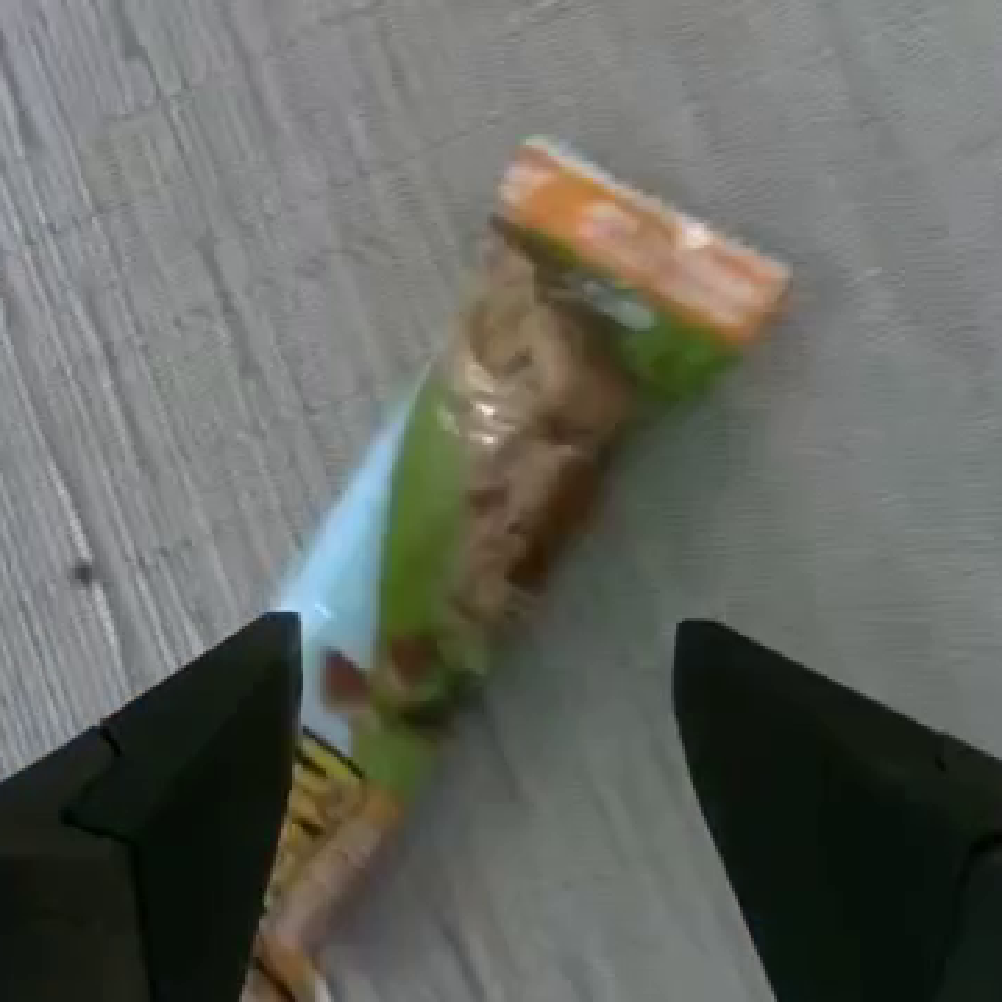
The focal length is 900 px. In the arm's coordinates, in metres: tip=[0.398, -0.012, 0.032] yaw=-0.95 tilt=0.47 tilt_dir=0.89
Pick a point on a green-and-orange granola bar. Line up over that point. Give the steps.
Green-and-orange granola bar: at (533, 474)
Going straight down, the gripper lands at: (509, 659)
Error right in the picture ≈ 0.004 m
Error up in the picture ≈ 0.024 m
Picture right, in the arm's axes = (cos(yaw), sin(yaw)) = (cos(-0.95), sin(-0.95)) = (0.582, -0.813)
Picture up, in the arm's axes = (-sin(yaw), cos(yaw)) = (0.813, 0.582)
Move = error right × picture right + error up × picture up = 0.004 × (0.582, -0.813) + 0.024 × (0.813, 0.582) = (0.022, 0.011) m
New position = tip + move = (0.398, -0.012) + (0.022, 0.011) = (0.420, -0.001) m
Length of the move = √(0.022² + 0.011²) = 0.025 m
Already lined up (within 0.02 m)? 0.025 ≥ 0.02, so no
